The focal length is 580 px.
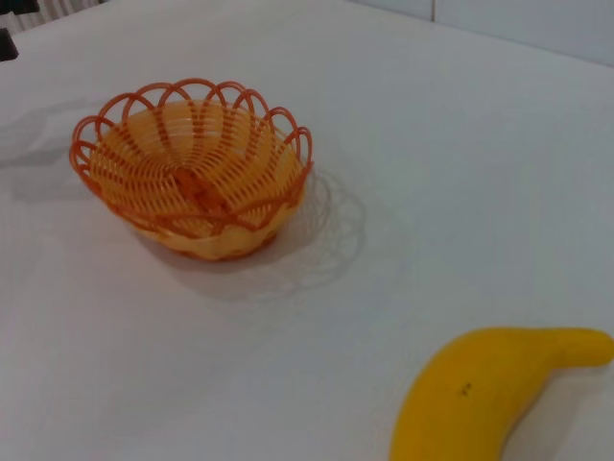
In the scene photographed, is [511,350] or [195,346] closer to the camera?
[511,350]

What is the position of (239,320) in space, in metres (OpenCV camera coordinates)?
(-0.035, 0.042, 0.278)

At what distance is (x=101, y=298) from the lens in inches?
12.00

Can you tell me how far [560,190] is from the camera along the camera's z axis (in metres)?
0.320

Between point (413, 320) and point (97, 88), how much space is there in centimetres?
39.6

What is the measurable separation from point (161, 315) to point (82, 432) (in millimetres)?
66

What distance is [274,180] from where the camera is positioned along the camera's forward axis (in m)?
0.340

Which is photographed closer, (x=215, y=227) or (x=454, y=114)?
(x=215, y=227)

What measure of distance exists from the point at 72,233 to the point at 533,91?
12.67 inches

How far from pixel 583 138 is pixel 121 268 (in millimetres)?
284

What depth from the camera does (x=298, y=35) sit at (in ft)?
1.842

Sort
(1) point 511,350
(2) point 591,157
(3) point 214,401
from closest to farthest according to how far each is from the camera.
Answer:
(1) point 511,350, (3) point 214,401, (2) point 591,157

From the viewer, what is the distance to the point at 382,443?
0.714 feet

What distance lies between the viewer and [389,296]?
27.6 centimetres

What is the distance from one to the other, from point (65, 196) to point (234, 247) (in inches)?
6.32

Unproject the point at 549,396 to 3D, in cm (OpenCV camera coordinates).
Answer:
(9.0, 6.3, 22.3)

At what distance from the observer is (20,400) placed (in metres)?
0.259

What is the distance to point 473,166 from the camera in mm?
350

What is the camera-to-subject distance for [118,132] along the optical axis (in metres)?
0.382

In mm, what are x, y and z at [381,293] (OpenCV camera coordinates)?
(33, 30, 278)

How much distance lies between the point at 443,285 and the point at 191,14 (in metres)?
0.507

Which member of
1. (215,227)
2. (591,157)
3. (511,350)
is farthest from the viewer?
(591,157)

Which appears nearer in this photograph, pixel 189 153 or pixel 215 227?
pixel 215 227
